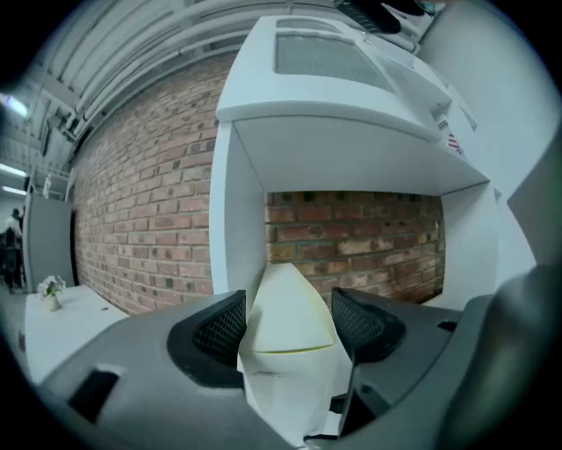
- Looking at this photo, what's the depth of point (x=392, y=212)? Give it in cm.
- ~41.7 centimetres
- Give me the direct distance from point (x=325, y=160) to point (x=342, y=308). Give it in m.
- ~0.203 metres
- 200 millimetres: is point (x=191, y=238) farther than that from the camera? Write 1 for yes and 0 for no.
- 1
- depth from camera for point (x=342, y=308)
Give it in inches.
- ~3.0 inches
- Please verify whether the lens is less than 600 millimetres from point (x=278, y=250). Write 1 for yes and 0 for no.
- 1
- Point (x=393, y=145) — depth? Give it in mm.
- ~141 millimetres
